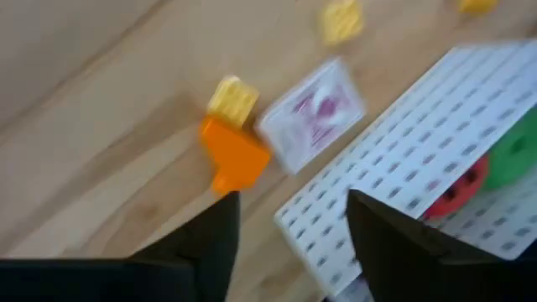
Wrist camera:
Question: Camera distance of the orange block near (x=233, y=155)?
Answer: 23.0 centimeters

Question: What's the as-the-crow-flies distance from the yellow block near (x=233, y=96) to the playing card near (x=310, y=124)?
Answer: 7.8 centimeters

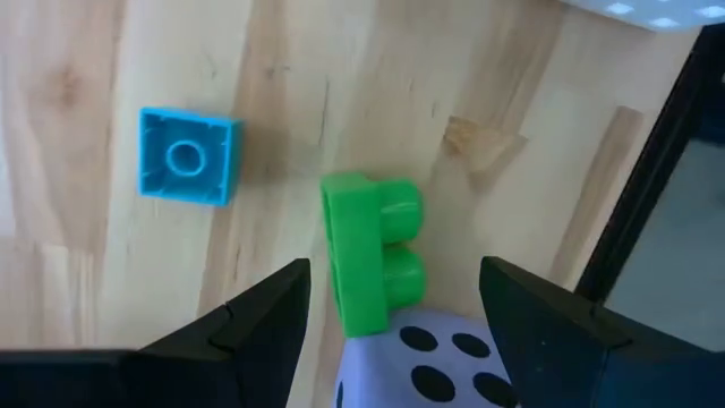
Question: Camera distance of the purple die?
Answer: 14.3 centimeters

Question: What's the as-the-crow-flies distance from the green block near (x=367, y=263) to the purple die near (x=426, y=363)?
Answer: 4.6 centimeters

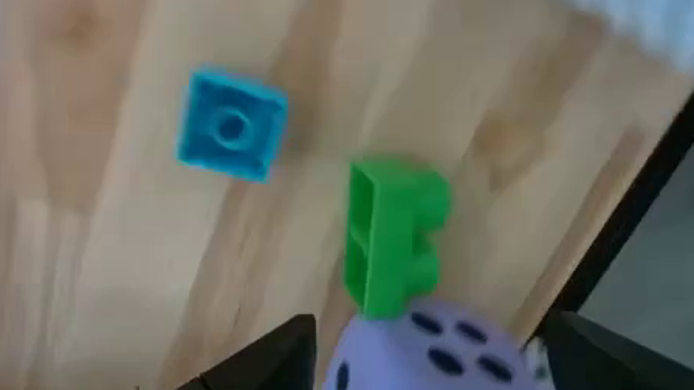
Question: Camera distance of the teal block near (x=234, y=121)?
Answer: 17.4 centimeters

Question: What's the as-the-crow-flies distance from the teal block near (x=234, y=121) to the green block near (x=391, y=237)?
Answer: 7.2 centimeters

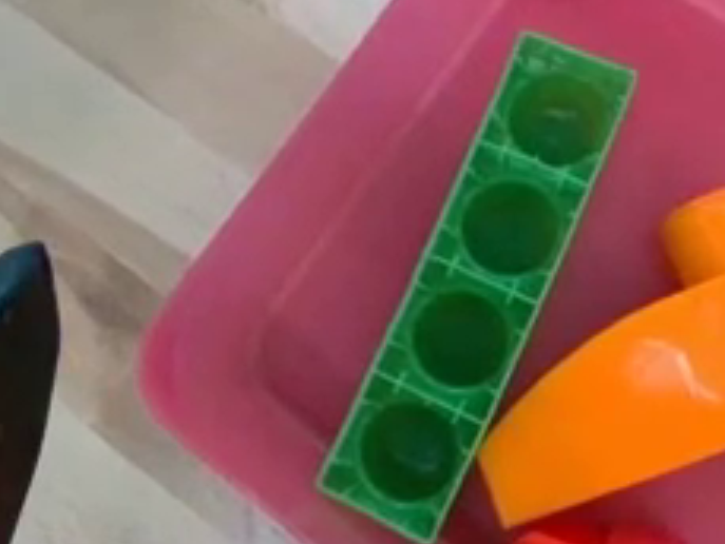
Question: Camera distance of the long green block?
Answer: 25.8 centimeters

